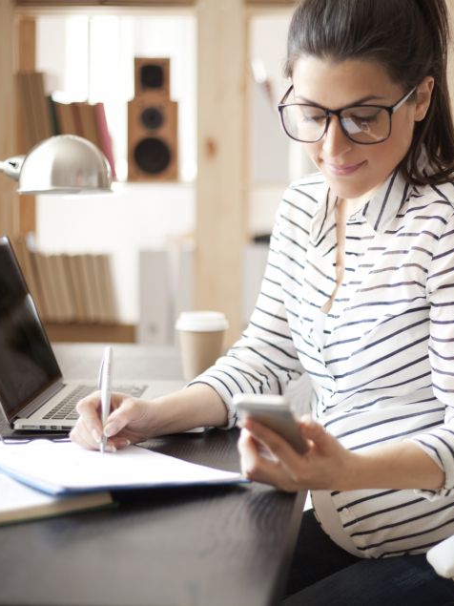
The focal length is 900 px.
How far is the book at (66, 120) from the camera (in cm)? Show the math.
Edge pixels: (63, 103), (68, 134)
Physical span ≈ 9.8 cm
Apparent span = √((68 − 63)² + (134 − 103)²) = 31 px
Distance from the camera = focal length × physical span ÷ apparent span = 900 × 9.8 ÷ 31 = 284.5 cm
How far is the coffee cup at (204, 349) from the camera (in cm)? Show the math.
Edge pixels: (190, 311), (190, 380)
Physical span ≈ 11.9 cm
Apparent span = 380 − 311 = 69 px
Distance from the camera = focal length × physical span ÷ apparent span = 900 × 11.9 ÷ 69 = 155.2 cm
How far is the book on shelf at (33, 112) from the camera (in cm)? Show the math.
Edge pixels: (29, 71), (31, 150)
Physical span ≈ 24.7 cm
Apparent span = √((31 − 29)² + (150 − 71)²) = 79 px
Distance from the camera = focal length × physical span ÷ apparent span = 900 × 24.7 ÷ 79 = 281.4 cm
